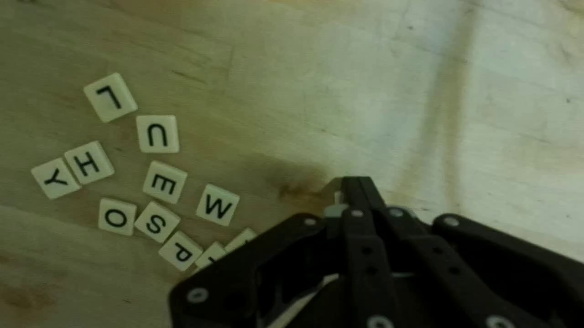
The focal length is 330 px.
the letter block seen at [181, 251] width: 1.9 centimetres
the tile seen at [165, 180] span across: 1.9 centimetres
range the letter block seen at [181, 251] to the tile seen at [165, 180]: 4.3 centimetres
